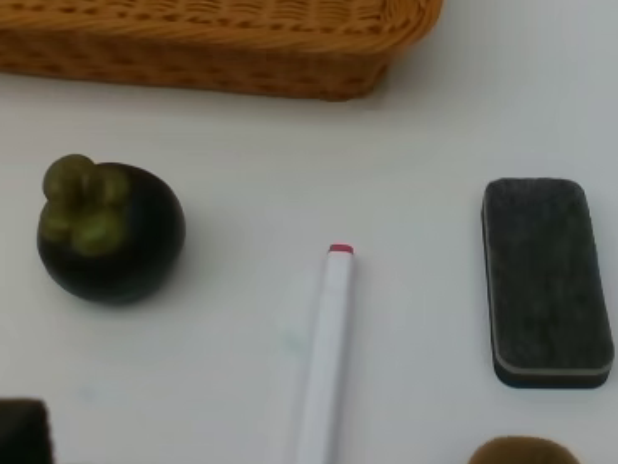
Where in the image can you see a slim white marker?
(319, 402)

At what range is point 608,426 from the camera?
41.3cm

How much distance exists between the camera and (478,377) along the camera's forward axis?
1.412 feet

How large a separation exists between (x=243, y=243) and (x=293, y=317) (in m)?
0.050

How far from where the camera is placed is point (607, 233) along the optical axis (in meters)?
0.480

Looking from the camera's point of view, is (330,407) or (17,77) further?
(17,77)

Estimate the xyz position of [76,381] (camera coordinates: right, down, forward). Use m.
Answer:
(-0.098, 0.063, 0.440)

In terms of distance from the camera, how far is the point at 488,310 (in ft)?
1.487

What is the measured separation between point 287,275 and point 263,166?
0.072m

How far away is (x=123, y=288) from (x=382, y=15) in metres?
0.244

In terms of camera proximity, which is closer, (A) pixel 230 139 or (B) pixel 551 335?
(B) pixel 551 335

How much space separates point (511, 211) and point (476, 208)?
2.6 centimetres

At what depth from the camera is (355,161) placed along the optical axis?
518 mm

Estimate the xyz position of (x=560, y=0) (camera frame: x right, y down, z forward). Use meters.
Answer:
(0.152, -0.140, 0.600)

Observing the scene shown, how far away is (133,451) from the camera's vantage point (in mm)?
418

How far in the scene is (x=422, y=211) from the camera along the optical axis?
49.3cm

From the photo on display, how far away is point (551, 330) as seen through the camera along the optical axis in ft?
1.398
